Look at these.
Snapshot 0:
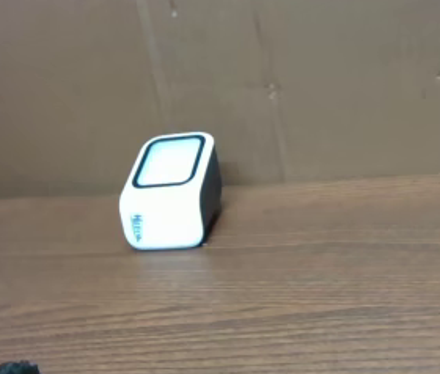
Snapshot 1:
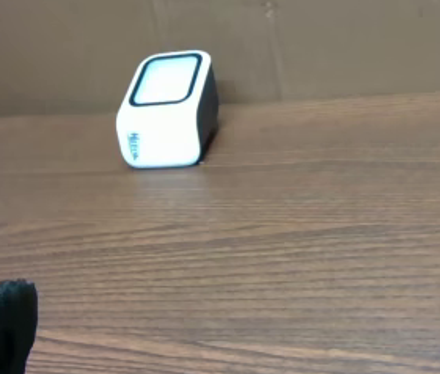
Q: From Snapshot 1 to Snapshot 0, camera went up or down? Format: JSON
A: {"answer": "up"}
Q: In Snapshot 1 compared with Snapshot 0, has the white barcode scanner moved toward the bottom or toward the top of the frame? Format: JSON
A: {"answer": "toward the top"}
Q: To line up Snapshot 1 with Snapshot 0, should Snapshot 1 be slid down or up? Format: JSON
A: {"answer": "down"}
